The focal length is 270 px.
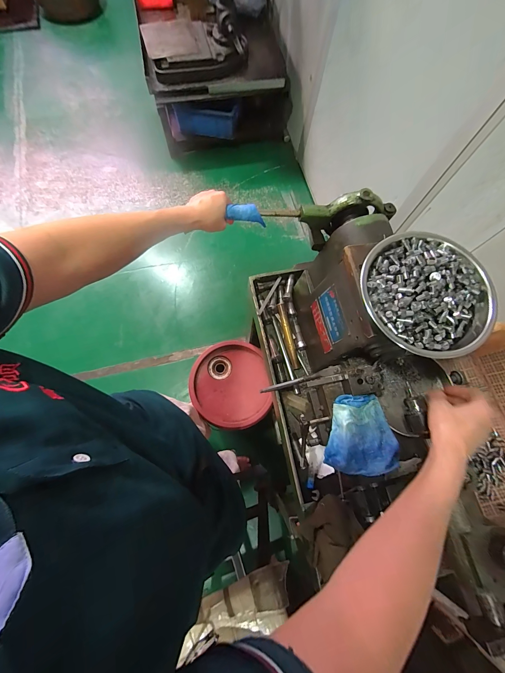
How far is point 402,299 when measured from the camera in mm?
338

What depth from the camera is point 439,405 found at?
348 mm

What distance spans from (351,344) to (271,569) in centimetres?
49.0

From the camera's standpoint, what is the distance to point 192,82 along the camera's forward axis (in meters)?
1.41

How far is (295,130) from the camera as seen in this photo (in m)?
1.67

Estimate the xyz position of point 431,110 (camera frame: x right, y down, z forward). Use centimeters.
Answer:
(71.4, -89.9, 109.7)

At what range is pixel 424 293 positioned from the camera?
335 millimetres

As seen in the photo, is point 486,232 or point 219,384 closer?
point 486,232

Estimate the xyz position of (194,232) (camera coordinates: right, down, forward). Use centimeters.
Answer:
(-31.9, -56.1, 149.2)

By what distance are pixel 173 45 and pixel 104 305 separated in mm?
1363

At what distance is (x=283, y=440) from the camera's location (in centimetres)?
114.3

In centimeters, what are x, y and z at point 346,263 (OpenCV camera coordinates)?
(14.9, -11.4, 43.4)

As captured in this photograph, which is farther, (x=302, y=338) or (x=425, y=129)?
(x=425, y=129)

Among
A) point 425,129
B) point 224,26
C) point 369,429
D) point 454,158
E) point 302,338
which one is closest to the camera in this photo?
point 369,429

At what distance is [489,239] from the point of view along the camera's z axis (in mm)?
671

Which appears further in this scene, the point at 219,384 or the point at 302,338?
the point at 219,384

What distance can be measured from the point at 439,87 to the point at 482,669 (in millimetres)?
1735

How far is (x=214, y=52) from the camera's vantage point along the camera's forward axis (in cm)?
142.5

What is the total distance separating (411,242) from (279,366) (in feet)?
1.26

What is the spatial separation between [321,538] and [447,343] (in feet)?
1.38

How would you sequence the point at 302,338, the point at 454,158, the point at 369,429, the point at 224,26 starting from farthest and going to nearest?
the point at 224,26, the point at 454,158, the point at 302,338, the point at 369,429

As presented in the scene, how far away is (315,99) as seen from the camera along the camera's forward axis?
4.551 feet

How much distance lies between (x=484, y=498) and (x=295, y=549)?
74.2 cm
